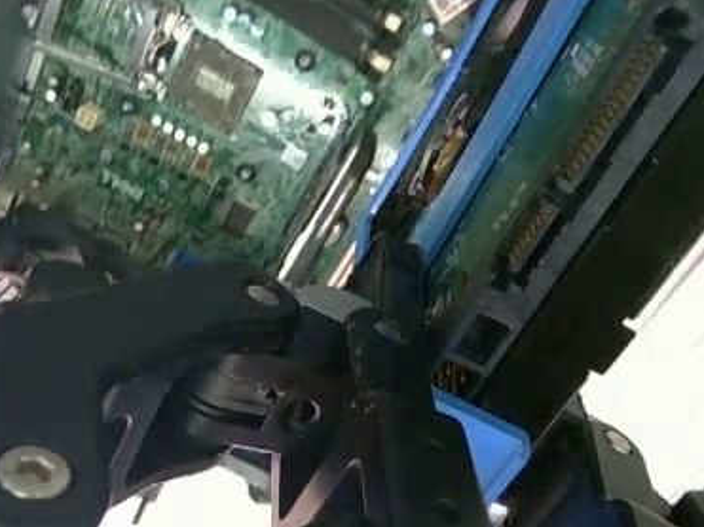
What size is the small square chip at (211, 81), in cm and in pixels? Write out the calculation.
Actual size ≈ 4.1 cm
Edges: (180, 65), (249, 101)
Apparent size = √((249 - 180)² + (101 - 65)²) = 78 px
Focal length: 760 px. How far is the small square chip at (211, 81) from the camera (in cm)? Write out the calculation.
Depth = focal length · actual size / apparent size = 760 · 4.1 / 78 = 39.9 cm
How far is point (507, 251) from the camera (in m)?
0.115
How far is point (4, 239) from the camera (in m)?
0.383
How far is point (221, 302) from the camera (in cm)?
10.2
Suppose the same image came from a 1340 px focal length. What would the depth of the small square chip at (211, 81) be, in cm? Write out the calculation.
Depth = focal length · actual size / apparent size = 1340 · 4.1 / 78 = 70.4 cm
